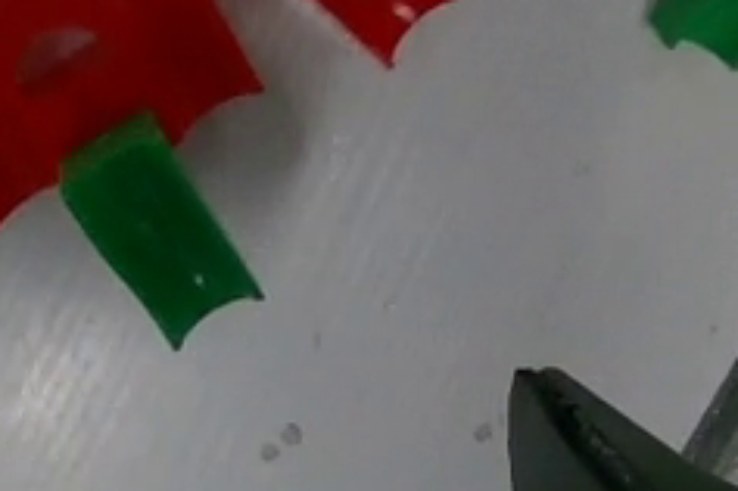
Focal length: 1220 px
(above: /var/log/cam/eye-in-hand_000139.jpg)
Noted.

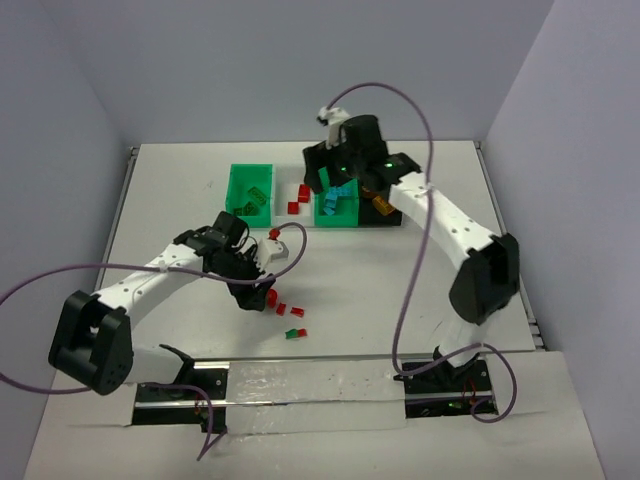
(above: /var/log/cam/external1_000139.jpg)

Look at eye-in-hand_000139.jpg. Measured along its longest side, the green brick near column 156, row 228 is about 0.030 meters.
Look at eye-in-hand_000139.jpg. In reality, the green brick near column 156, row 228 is 0.015 meters wide.
